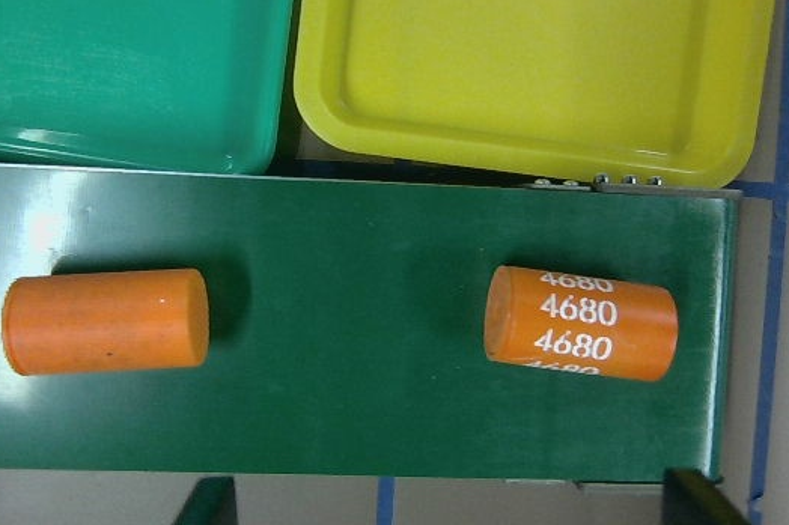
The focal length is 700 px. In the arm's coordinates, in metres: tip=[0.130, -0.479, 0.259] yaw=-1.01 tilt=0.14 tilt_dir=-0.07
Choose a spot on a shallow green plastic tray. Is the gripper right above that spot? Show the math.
Shallow green plastic tray: at (100, 18)
Going straight down, the gripper lands at: (387, 352)
Gap right in the picture ≈ -0.155 m
Gap up in the picture ≈ 0.186 m
Picture right, in the arm's axes = (cos(yaw), sin(yaw)) = (cos(-1.01), sin(-1.01)) = (0.532, -0.847)
Picture up, in the arm's axes = (-sin(yaw), cos(yaw)) = (0.847, 0.532)
Move = gap right * picture right + gap up * picture up = -0.155 * (0.532, -0.847) + 0.186 * (0.847, 0.532) = (0.075, 0.230) m
Goal = tip + move = (0.130, -0.479) + (0.075, 0.230) = (0.205, -0.249) m
Distance to move = sqrt(0.075^2 + 0.230^2) = 0.242 m
Lined up (within 0.02 m)? 0.242 >= 0.02, so no
